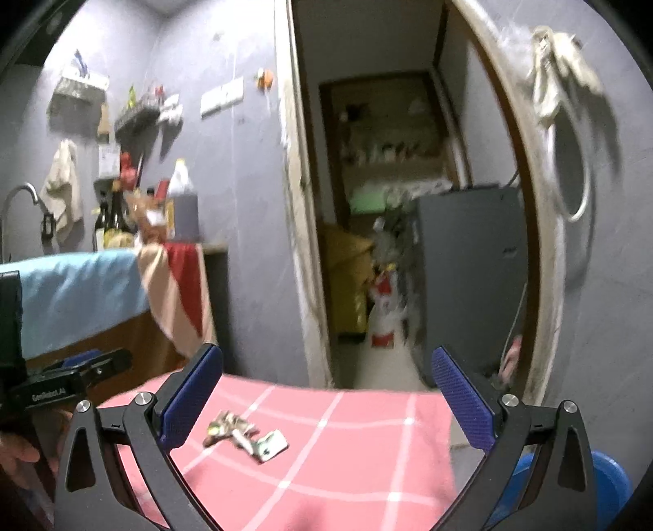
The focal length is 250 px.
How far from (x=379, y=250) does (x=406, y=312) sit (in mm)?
433

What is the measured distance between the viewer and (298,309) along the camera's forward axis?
2.194 feet

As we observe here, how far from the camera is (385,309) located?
148.9 centimetres

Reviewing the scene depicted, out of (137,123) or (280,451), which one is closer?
(280,451)

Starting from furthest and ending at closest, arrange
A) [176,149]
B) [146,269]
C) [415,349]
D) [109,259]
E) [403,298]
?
1. [403,298]
2. [415,349]
3. [176,149]
4. [146,269]
5. [109,259]

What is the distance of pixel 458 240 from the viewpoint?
86.2cm

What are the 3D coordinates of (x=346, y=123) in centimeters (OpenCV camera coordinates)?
(17.7, -118.5, 174.4)

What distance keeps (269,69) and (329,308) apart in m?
0.797

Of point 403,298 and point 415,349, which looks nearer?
point 415,349

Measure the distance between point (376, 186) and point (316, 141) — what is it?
0.580 metres

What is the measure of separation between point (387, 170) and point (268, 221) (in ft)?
4.610

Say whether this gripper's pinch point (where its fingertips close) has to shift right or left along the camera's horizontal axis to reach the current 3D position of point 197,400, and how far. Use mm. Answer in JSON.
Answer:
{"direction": "left", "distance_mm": 49}

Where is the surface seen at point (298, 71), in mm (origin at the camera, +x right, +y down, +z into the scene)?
(-83, -662, 629)

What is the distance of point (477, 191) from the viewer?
82.3cm

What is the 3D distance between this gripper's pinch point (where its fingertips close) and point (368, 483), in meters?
0.156

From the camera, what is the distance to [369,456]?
0.195 meters

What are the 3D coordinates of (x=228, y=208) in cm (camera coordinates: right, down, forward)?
(-27.5, -18.5, 67.3)

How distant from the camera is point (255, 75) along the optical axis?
23.43 inches

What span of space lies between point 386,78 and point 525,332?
80.17 inches

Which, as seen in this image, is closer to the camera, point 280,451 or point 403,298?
point 280,451

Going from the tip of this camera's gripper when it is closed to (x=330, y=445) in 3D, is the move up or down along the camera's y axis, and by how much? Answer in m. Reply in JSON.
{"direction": "down", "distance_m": 0.152}

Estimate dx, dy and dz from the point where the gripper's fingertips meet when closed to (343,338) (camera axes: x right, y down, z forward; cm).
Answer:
(13.5, 41.5, 155.3)

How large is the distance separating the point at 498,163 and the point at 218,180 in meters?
1.262

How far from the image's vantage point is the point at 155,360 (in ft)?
1.317

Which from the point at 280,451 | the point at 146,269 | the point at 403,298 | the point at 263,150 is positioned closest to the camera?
the point at 280,451

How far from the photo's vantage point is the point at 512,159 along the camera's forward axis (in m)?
0.797

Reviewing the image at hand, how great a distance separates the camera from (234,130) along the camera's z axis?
0.637 m
